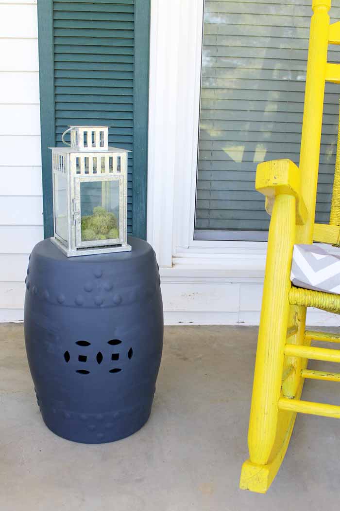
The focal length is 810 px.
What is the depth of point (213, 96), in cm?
254.8
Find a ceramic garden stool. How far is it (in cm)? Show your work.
Position in the image: (93, 338)
Endpoints: (92, 256), (96, 443)
Apparent size = sqrt((96 - 92)**2 + (443 - 256)**2) = 187 px
Physical size ~ 42.2 cm
Distance from the camera = focal length * physical size / apparent size = 810 * 42.2 / 187 = 182.8 cm
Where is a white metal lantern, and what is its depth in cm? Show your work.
Position in the image: (90, 193)
Endpoints: (88, 126), (92, 253)
Apparent size = sqrt((92 - 88)**2 + (253 - 126)**2) = 127 px
Physical size ~ 29.4 cm
Distance from the camera = focal length * physical size / apparent size = 810 * 29.4 / 127 = 187.5 cm
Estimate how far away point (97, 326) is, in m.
1.80
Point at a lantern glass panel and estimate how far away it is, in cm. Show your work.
Position in the image: (60, 205)
Endpoints: (59, 172), (61, 238)
Apparent size = sqrt((61 - 59)**2 + (238 - 172)**2) = 66 px
Physical size ~ 15.9 cm
Distance from the camera = focal length * physical size / apparent size = 810 * 15.9 / 66 = 195.1 cm
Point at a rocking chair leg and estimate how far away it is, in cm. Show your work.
Position in the image: (270, 356)
Endpoints: (260, 491), (285, 195)
Apparent size = sqrt((285 - 260)**2 + (491 - 195)**2) = 297 px
Physical size ~ 60.5 cm
Distance from the camera = focal length * physical size / apparent size = 810 * 60.5 / 297 = 165.0 cm
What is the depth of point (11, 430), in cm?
194.4
